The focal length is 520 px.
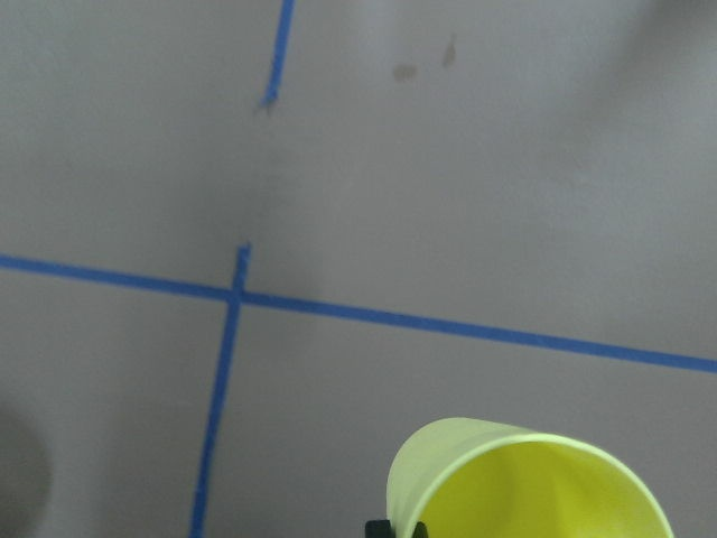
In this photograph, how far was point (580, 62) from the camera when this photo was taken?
438 millimetres

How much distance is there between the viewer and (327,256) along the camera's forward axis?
39.7 centimetres

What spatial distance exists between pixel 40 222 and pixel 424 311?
11.61 inches

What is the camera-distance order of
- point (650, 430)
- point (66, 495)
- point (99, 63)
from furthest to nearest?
1. point (99, 63)
2. point (650, 430)
3. point (66, 495)

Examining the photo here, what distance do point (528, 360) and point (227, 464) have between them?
0.230 meters

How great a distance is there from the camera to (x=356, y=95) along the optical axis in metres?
0.422

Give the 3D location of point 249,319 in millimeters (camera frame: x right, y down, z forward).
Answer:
(-81, 35, 385)

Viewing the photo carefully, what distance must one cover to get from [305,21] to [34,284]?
29.4cm

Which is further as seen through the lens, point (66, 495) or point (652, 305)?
point (652, 305)

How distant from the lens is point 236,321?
384mm

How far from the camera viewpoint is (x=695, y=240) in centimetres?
41.5

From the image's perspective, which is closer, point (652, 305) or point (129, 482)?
point (129, 482)

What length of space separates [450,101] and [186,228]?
233 mm

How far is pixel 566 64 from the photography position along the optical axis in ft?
1.434

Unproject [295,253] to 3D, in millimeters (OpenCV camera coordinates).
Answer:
(-48, -14, 396)

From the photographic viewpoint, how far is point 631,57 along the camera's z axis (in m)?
0.441

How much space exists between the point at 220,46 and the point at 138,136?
99 millimetres

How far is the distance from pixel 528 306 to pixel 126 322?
0.982ft

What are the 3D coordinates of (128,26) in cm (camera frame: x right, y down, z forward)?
(-18.8, -20.0, 42.3)

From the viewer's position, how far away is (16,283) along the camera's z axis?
38.1cm

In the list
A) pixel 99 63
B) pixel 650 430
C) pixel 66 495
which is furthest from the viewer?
pixel 99 63

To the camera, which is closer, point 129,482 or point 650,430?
point 129,482

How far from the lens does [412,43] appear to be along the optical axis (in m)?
0.433
